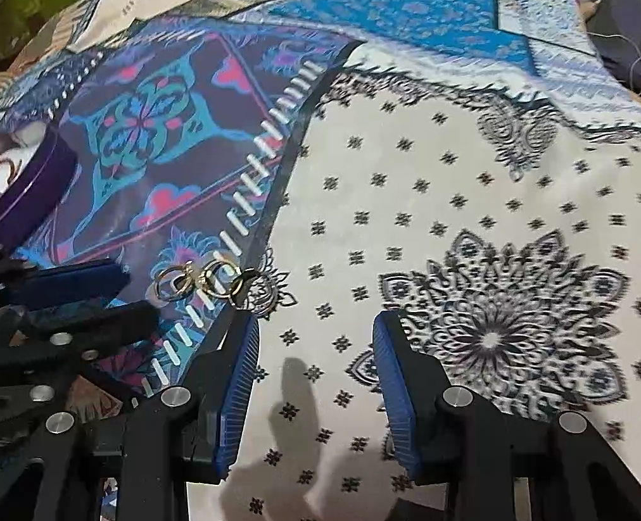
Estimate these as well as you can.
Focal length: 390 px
- camera depth of the surface at (107,8): 422 mm
- distance from camera to the surface at (368,23): 320 mm
- the surface at (280,178) distance from lens: 186 mm
- closest between the surface at (365,290) and the surface at (3,414): the surface at (3,414)
- real distance the surface at (258,430) to the surface at (280,178): 115 mm
